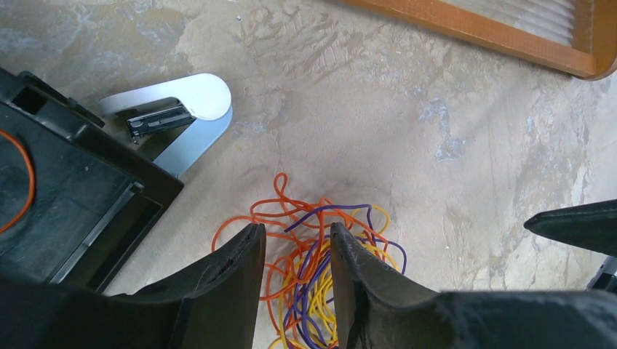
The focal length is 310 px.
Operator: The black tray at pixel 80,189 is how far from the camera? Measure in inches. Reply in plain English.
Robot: Roughly 6.6 inches.
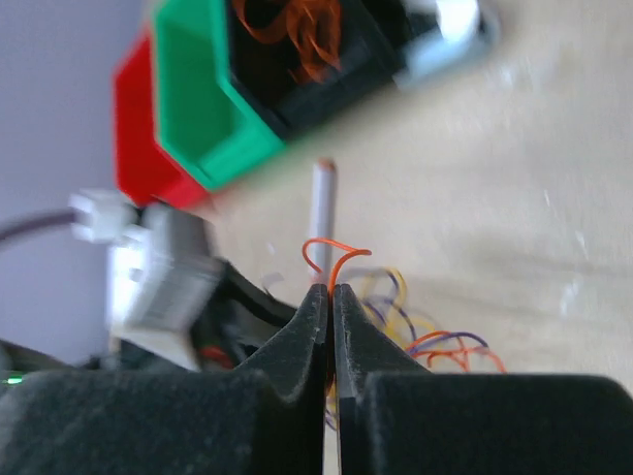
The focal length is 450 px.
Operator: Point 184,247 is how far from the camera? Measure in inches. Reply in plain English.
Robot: Roughly 7.2 inches.
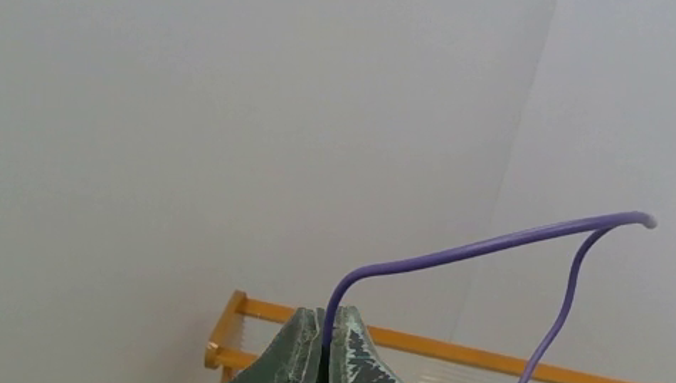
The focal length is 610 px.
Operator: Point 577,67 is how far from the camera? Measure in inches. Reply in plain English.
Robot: Roughly 32.5 inches.
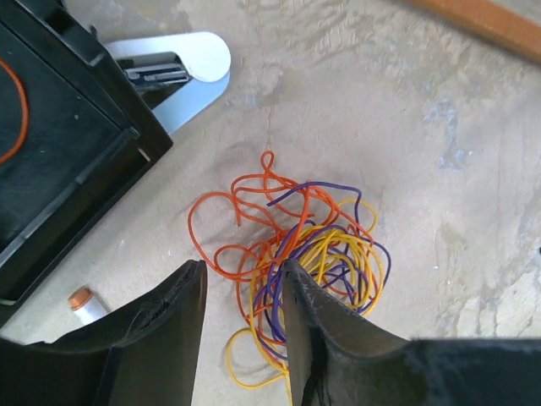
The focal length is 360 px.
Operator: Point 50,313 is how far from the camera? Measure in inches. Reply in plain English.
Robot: Roughly 7.7 inches.
